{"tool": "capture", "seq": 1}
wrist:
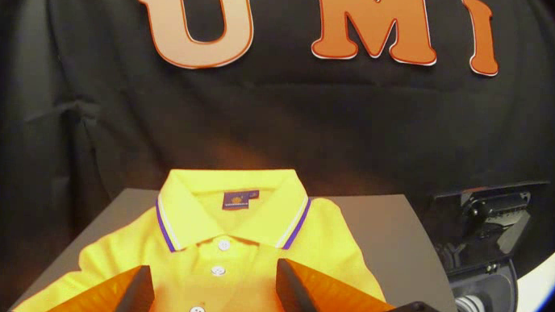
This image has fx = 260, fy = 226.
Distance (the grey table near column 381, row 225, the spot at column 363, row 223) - 2.4 centimetres
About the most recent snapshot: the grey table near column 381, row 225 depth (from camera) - 29.4 centimetres
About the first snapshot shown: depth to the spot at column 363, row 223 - 29.9 centimetres
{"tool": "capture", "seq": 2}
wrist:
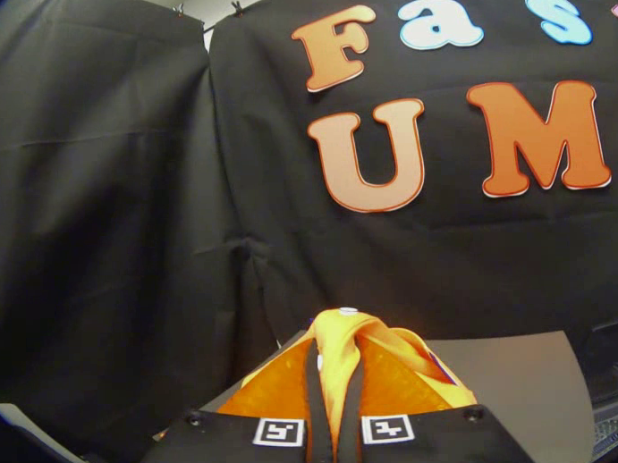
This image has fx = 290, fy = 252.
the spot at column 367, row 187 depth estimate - 79.4 centimetres
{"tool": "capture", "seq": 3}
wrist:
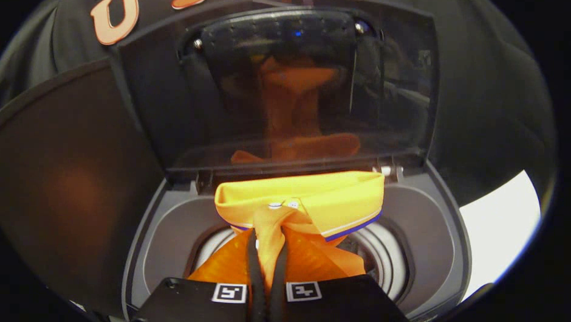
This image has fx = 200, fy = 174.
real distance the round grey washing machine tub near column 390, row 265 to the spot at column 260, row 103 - 28.3 centimetres
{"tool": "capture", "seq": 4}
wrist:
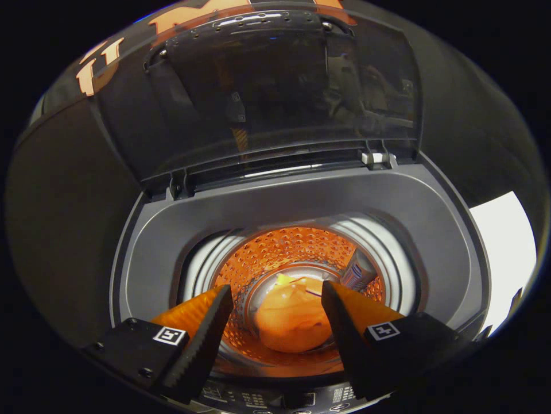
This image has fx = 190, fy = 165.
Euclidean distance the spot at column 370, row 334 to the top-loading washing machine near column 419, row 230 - 15.9 centimetres
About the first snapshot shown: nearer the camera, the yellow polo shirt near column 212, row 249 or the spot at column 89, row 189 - The yellow polo shirt near column 212, row 249
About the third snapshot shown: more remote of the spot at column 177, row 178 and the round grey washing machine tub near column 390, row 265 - The spot at column 177, row 178
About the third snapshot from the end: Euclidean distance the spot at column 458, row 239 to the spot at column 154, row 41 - 119.0 centimetres
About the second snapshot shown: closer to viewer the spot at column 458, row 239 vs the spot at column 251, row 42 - The spot at column 458, row 239
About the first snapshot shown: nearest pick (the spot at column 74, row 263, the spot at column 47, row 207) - The spot at column 74, row 263
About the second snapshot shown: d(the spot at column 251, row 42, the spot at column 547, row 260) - 126.1 centimetres
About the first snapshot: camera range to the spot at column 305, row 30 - 62.1 centimetres
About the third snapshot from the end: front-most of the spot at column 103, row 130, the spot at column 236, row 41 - The spot at column 103, row 130
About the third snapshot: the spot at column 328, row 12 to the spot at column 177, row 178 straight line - 32.0 centimetres
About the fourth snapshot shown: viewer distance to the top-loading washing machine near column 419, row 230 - 16.1 centimetres
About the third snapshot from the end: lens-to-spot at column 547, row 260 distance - 56.9 centimetres
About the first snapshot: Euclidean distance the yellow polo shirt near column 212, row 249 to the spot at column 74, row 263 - 15.0 centimetres
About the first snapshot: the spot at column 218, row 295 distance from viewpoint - 16.3 centimetres
